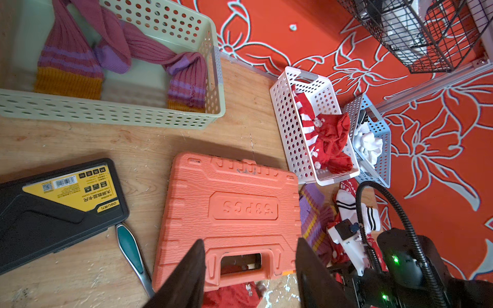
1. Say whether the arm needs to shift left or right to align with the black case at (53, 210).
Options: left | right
left
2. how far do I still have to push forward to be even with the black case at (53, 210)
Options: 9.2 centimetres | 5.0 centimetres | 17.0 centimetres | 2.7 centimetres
9.2 centimetres
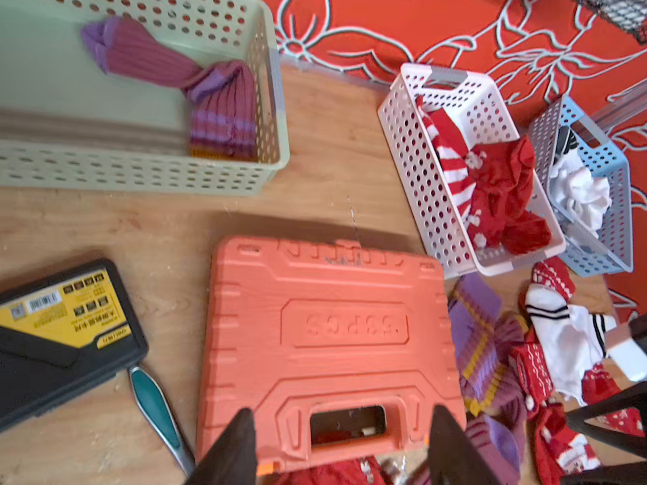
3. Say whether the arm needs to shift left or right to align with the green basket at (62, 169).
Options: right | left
left
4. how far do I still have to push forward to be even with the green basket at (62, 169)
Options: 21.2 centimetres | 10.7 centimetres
21.2 centimetres
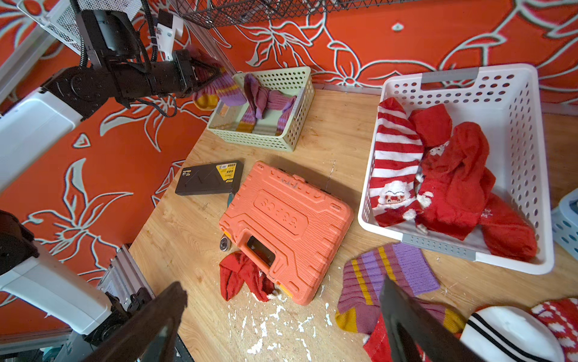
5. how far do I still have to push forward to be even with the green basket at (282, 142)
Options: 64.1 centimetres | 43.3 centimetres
43.3 centimetres
